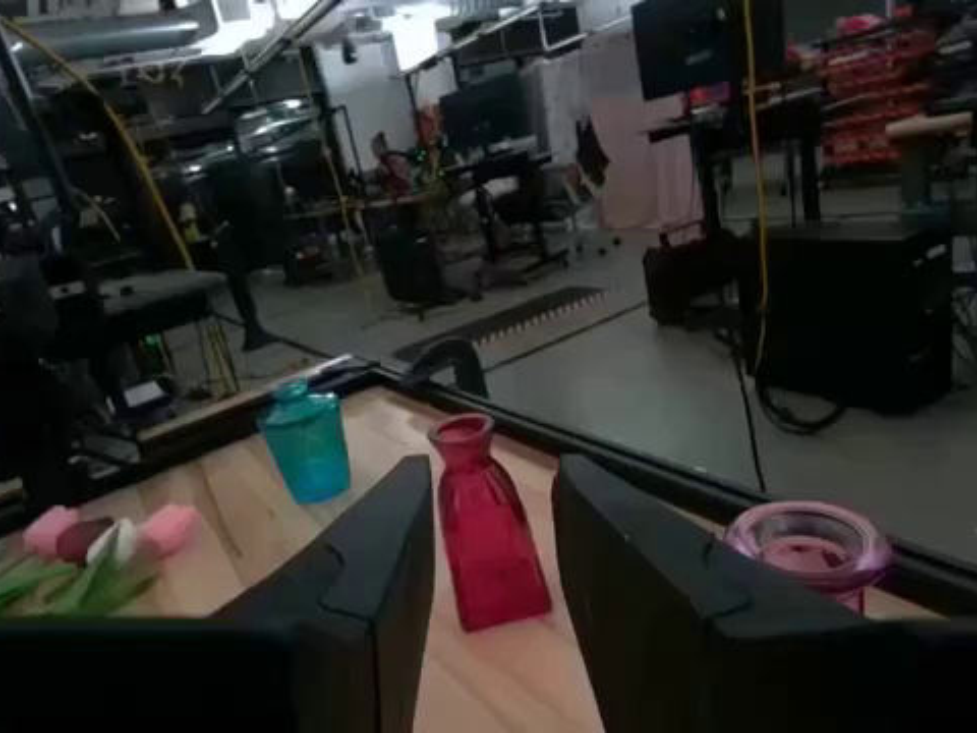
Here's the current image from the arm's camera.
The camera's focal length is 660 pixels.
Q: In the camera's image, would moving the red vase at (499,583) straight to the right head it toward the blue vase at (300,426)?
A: No
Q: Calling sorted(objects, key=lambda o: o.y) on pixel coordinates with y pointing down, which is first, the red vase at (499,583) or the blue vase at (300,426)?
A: The blue vase
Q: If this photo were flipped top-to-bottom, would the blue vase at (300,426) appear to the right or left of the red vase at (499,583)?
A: Left
